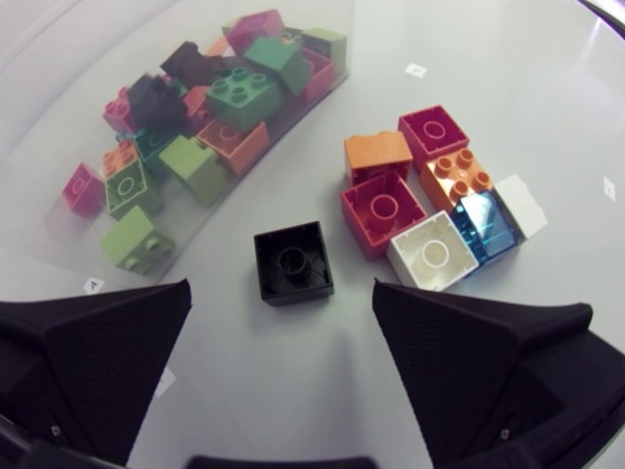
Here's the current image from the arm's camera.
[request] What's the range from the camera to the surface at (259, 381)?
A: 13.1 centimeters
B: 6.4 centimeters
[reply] A
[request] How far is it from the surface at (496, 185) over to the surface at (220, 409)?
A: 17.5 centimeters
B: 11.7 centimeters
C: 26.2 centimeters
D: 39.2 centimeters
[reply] A
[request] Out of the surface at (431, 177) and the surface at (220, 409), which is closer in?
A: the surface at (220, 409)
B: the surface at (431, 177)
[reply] A
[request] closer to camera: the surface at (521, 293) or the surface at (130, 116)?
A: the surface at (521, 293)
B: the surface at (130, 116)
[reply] B
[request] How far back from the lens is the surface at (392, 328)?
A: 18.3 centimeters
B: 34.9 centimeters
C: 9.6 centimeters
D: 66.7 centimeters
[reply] C
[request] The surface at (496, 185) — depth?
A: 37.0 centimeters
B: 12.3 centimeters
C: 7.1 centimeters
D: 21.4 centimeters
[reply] B
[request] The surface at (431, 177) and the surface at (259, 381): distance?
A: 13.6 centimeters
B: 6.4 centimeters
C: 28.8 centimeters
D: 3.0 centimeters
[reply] A
